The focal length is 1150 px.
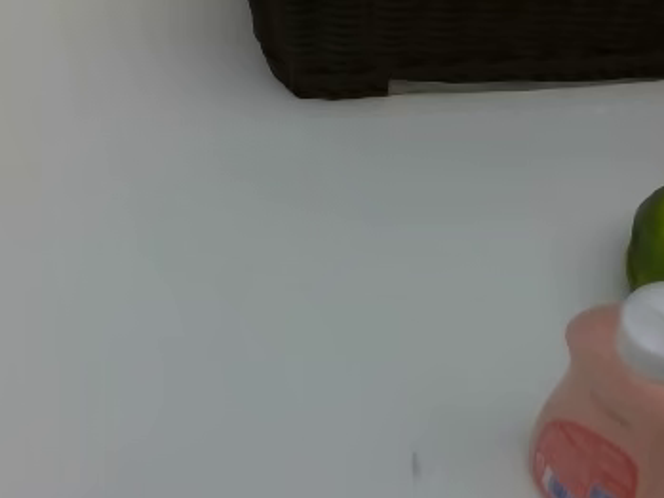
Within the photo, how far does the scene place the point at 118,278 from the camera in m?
0.470

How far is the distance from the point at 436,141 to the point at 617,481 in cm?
20.9

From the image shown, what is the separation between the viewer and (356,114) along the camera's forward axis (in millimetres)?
534

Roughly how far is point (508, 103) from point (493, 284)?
0.108 meters

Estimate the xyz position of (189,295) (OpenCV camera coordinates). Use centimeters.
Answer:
(-5.8, 1.9, 46.4)

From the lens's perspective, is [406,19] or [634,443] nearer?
[634,443]

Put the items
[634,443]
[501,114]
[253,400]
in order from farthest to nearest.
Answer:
1. [501,114]
2. [253,400]
3. [634,443]

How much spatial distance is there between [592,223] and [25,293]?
0.236 m

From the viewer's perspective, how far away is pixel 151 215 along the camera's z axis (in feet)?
1.619

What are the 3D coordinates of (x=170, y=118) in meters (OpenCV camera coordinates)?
(-0.074, -0.060, 0.534)

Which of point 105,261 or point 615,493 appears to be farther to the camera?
point 105,261

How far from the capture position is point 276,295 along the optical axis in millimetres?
464

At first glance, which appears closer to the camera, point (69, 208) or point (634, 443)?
point (634, 443)

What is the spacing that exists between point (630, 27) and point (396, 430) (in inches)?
8.24

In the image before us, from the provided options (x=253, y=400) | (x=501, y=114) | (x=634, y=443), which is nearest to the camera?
(x=634, y=443)

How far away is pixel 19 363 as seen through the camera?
44.1 cm

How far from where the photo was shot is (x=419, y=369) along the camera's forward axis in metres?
0.439

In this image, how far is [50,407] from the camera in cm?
42.8

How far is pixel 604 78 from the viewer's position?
539mm

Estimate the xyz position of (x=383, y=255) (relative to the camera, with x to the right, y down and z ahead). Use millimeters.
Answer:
(21, 3, 478)

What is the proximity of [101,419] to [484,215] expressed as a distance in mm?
182

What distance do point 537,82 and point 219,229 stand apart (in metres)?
0.165

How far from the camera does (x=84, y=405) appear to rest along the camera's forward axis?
429 mm
